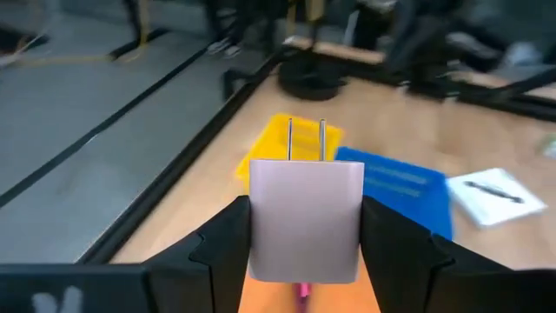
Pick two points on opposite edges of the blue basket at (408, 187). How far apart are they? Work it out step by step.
True size: about 16.2 cm
Edges: (338, 148), (449, 209)
Apparent size = sqrt((449 - 338)^2 + (209 - 148)^2) = 127 px
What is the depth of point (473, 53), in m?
0.312
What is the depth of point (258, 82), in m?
0.644
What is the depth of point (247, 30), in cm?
289.9
